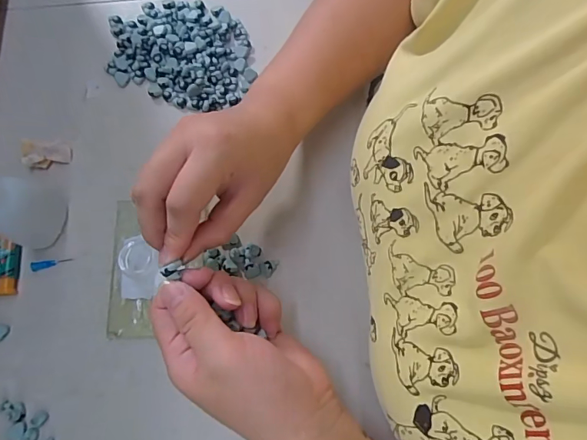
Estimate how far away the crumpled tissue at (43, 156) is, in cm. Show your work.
Opposite edges: (21, 154), (72, 154)
Physical size ≈ 4.3 cm
Apparent size = 72 - 21 = 51 px
Focal length ≈ 430 px
Distance from the camera = focal length * physical size / apparent size = 430 * 4.3 / 51 = 36.3 cm
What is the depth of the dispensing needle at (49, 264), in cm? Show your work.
Opposite edges: (30, 266), (73, 260)
Physical size ≈ 3.4 cm
Apparent size = sqrt((73 - 30)^2 + (266 - 260)^2) = 43 px
Distance from the camera = focal length * physical size / apparent size = 430 * 3.4 / 43 = 34.0 cm
